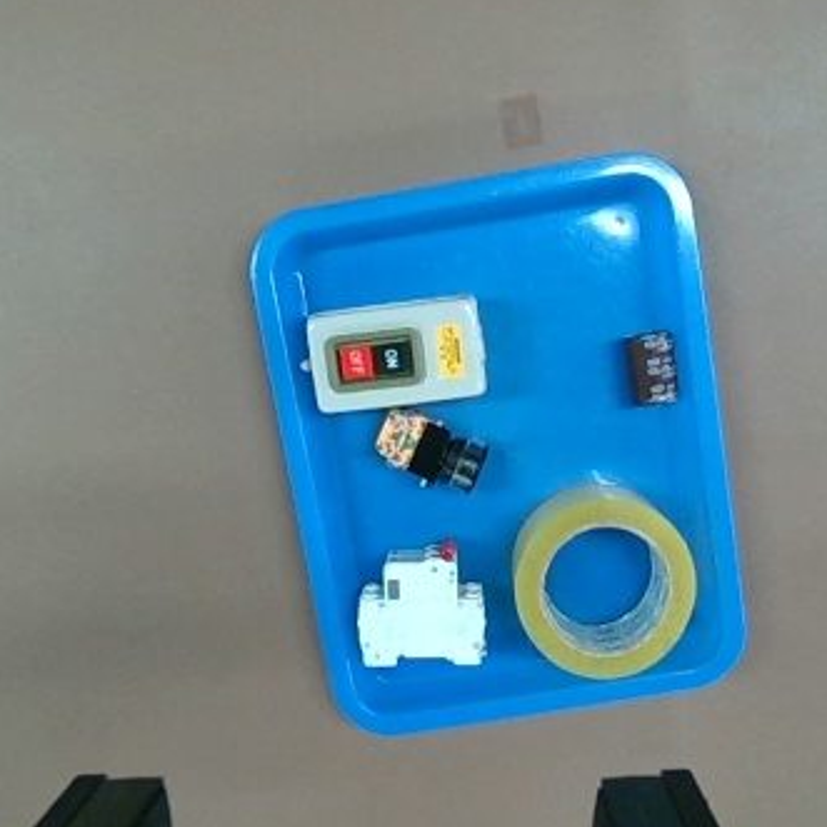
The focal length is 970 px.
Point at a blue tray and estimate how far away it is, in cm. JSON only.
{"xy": [573, 256], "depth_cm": 59.4}
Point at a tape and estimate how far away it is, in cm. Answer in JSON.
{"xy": [618, 648], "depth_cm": 60.1}
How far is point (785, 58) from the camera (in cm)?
57.3
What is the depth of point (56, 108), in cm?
58.2
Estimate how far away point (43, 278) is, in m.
0.600
